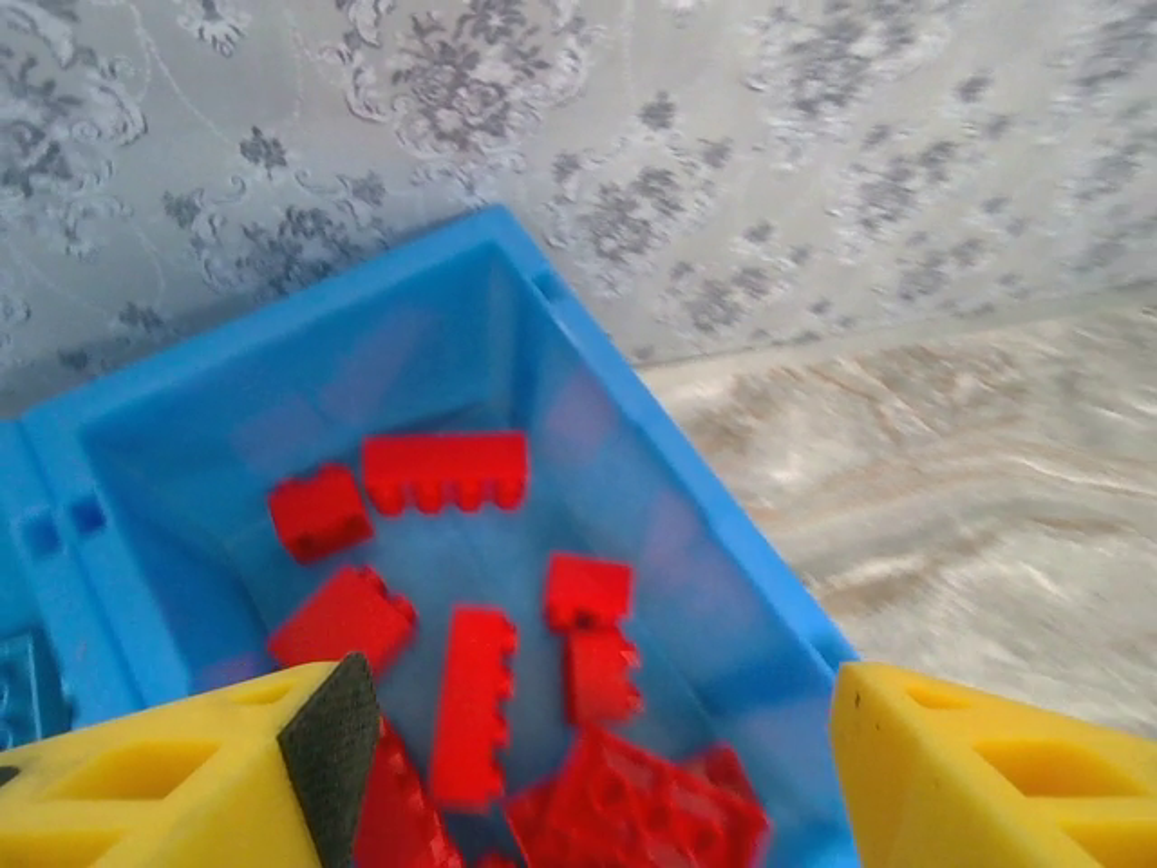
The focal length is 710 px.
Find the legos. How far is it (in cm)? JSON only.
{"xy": [474, 698], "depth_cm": 24.2}
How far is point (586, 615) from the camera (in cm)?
26.5
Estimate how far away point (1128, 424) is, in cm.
37.1
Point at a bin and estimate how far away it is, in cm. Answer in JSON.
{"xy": [724, 543], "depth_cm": 19.8}
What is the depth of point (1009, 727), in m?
0.070
